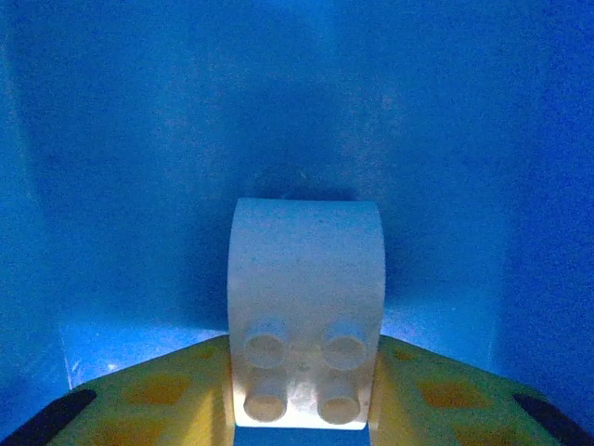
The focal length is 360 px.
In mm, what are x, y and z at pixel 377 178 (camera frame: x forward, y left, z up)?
(93, -21, 11)

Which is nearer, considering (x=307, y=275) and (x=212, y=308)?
(x=307, y=275)

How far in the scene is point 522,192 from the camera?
95mm

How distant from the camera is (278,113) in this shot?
0.088 meters

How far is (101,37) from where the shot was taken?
81mm

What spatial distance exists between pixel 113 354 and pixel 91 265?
28 millimetres

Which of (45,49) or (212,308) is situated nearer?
(45,49)

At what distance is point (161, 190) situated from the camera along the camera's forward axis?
0.092 m

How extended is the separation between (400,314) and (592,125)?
0.064 meters

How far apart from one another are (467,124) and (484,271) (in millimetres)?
41

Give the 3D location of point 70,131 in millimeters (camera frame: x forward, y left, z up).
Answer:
(86, 55, 22)

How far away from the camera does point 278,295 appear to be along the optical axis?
0.072m

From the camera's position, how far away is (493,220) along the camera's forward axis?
97 mm

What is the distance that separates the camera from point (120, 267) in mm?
97

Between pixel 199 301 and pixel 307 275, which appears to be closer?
pixel 307 275

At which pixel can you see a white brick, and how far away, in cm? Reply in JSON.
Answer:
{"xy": [305, 311], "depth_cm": 7.3}

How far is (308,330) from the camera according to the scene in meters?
0.074
